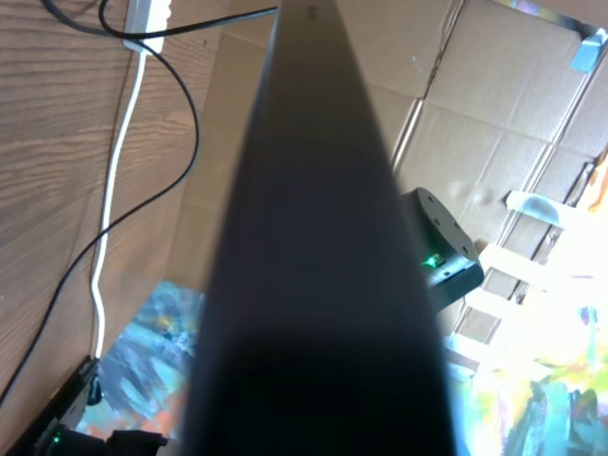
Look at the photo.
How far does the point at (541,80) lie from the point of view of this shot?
85.4 centimetres.
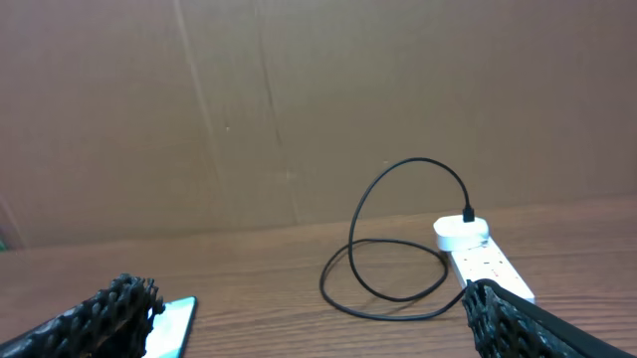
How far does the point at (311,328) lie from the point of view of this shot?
38.8 centimetres.
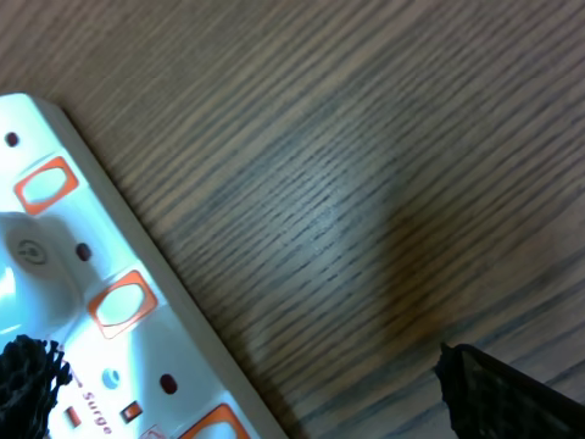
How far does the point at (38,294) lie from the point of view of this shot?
10.7 centimetres.
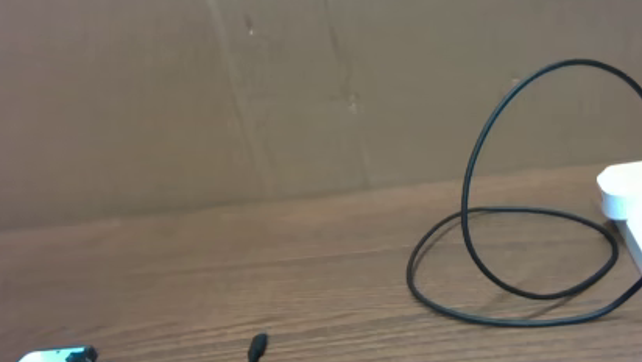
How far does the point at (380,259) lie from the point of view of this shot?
48.8 centimetres.
